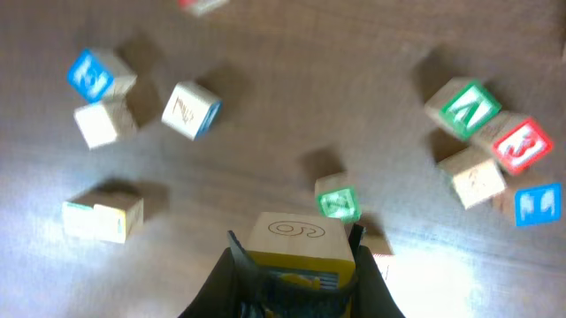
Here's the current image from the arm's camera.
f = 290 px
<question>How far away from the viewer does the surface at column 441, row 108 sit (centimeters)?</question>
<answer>about 20.4 cm</answer>
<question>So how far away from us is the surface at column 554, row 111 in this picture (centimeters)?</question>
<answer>about 22.2 cm</answer>
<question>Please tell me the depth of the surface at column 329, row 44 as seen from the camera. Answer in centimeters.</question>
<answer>about 22.5 cm</answer>
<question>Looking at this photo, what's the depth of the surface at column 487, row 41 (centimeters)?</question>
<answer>about 21.2 cm</answer>
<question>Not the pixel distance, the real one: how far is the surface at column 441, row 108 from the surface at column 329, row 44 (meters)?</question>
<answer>about 0.096 m</answer>
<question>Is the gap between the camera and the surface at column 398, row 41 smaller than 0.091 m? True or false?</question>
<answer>false</answer>
